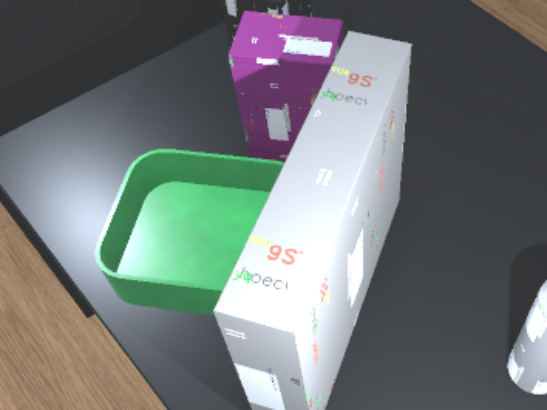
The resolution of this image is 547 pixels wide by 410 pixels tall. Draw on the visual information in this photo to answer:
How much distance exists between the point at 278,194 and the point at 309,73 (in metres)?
0.205

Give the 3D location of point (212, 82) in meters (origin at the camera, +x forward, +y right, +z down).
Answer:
(0.876, -0.074, -0.151)

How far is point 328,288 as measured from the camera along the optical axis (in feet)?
1.563

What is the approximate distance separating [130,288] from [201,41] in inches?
15.91

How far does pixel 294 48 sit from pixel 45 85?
0.616 m

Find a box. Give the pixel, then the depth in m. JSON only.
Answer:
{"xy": [319, 239], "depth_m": 0.452}

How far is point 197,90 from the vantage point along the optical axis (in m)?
0.870

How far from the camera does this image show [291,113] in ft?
2.275

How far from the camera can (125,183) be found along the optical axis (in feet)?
2.347

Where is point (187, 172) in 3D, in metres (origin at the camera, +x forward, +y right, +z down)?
(0.758, -0.093, -0.034)

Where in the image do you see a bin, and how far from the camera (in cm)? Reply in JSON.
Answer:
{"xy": [181, 226], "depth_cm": 73.5}

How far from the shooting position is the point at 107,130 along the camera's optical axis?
0.840m

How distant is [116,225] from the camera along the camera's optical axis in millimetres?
699

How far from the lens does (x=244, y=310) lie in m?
0.423

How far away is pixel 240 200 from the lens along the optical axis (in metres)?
0.749
